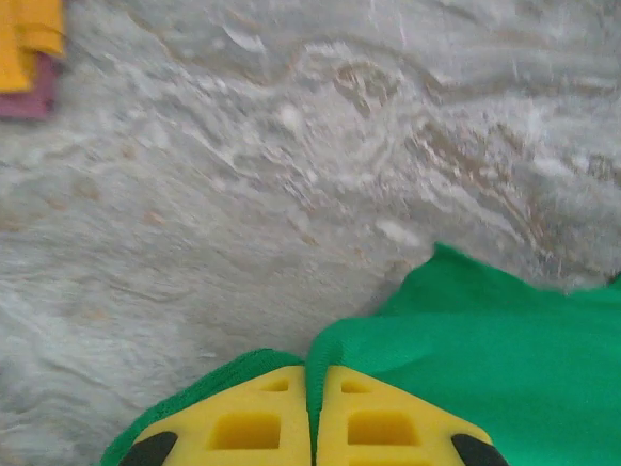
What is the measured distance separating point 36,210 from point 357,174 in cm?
20.0

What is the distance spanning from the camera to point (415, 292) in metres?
0.27

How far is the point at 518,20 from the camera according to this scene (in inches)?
15.16

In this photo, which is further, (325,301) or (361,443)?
(325,301)

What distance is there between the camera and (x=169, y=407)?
0.21 m

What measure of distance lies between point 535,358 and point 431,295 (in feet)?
0.23

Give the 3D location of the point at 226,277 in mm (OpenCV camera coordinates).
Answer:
(-50, 27, 250)

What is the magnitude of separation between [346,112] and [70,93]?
184mm

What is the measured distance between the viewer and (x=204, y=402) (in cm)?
7.2

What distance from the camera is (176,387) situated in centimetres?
22.6

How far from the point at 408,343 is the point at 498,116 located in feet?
0.71

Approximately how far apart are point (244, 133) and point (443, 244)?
15.6 centimetres

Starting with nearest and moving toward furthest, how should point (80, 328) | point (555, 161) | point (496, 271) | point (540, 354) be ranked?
1. point (80, 328)
2. point (540, 354)
3. point (496, 271)
4. point (555, 161)

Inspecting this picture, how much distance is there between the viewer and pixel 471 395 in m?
0.23

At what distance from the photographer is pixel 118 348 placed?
0.739ft

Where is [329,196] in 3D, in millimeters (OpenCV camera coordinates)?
(13, -24, 283)

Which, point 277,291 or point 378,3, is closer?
point 277,291

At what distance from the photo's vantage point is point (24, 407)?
20.7 centimetres

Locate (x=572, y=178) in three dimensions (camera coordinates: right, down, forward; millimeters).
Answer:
(215, -45, 342)

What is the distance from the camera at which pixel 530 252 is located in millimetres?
309

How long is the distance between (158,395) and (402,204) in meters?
0.20

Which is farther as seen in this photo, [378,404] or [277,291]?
[277,291]

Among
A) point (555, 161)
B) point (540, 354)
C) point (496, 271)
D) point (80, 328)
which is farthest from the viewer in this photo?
point (555, 161)
